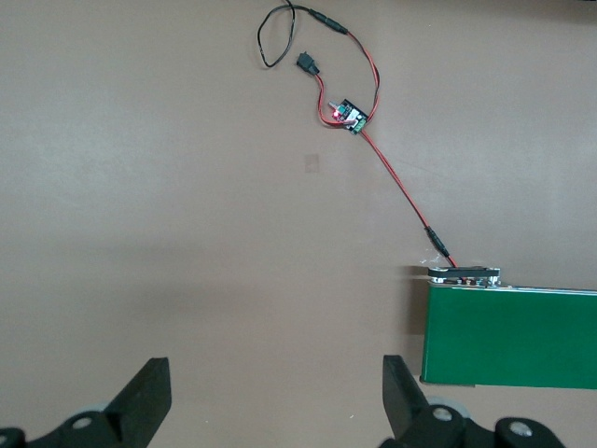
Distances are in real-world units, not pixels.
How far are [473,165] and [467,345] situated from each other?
0.286 meters

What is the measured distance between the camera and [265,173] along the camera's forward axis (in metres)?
0.585

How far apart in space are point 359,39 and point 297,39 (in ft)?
0.325

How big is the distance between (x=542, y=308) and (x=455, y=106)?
1.113 feet

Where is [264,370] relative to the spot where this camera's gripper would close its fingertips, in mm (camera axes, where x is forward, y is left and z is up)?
(449, 53, -179)

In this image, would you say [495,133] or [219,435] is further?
[219,435]

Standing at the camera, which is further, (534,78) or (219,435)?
(219,435)

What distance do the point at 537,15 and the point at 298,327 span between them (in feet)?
2.073

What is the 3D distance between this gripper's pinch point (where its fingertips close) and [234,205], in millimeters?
447

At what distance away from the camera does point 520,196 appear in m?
0.594

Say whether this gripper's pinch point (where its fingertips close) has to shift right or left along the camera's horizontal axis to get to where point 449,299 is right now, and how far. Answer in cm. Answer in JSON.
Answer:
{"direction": "right", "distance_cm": 23.1}

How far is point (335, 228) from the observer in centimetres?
59.5

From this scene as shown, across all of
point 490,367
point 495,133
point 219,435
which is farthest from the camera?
point 219,435

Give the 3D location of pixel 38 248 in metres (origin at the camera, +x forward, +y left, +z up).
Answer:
(0.590, 0.433, -0.034)

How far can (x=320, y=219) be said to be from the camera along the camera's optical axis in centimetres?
59.3

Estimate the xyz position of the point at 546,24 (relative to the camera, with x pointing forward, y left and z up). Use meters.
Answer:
(0.571, -0.389, 0.323)

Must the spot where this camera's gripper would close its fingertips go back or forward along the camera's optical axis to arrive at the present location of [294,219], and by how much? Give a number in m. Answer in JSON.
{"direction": "forward", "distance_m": 0.428}

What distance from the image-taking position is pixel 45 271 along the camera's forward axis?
59.3 cm

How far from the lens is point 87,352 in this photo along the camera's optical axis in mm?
606

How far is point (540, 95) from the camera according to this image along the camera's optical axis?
58.0 centimetres

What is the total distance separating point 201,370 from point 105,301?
0.197 meters

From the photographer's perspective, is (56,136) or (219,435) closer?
(56,136)

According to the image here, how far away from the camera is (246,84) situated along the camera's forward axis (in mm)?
573

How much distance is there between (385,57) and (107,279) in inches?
22.80

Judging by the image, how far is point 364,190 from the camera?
1.937 ft

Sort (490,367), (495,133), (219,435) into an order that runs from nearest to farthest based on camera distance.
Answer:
(490,367), (495,133), (219,435)

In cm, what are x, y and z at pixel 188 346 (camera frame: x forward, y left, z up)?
(60.8, 19.0, -20.0)
